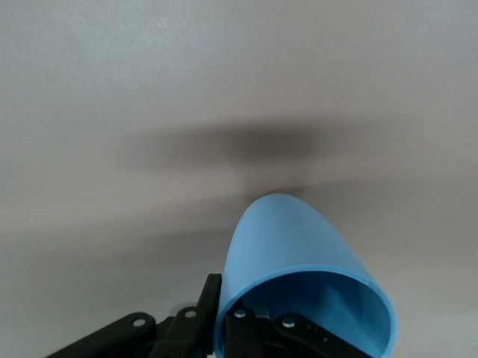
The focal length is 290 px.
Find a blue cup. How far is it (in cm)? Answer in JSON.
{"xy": [291, 265], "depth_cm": 10.9}
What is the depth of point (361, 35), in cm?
19.9
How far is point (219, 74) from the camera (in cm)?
19.8
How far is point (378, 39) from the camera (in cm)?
20.1
